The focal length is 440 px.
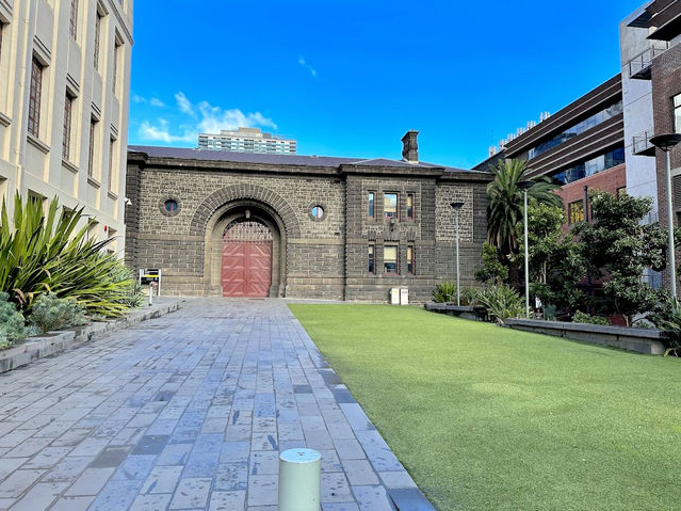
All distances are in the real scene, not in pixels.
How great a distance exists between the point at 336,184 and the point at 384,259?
517cm

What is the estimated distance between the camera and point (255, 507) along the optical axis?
2431mm

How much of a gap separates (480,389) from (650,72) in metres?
22.3

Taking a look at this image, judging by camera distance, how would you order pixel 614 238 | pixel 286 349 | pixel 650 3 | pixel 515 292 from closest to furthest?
1. pixel 286 349
2. pixel 614 238
3. pixel 515 292
4. pixel 650 3

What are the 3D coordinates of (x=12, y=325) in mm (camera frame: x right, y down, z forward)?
(-4786, 1025, 6428)

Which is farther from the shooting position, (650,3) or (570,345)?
(650,3)

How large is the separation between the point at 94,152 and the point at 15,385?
12362mm

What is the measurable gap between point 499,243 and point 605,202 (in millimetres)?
16512

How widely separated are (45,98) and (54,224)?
3.31 metres

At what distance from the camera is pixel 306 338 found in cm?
913

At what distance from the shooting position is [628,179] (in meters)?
24.4

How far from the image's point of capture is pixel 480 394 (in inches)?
191

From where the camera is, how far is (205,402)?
4448 mm

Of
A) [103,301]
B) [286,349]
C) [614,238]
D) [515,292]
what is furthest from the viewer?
[515,292]

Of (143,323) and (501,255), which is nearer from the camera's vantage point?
(143,323)

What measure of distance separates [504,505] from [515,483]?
1.01 feet

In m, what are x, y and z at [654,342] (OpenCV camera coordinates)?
(5.67, 1.58, 7.97)

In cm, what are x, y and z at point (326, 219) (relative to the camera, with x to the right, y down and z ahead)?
(-79, -208, 2525)

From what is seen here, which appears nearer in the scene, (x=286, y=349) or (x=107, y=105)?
(x=286, y=349)

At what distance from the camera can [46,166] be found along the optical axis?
11.5 meters

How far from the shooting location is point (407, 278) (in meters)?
25.0

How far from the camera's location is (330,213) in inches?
997

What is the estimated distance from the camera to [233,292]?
85.2 ft
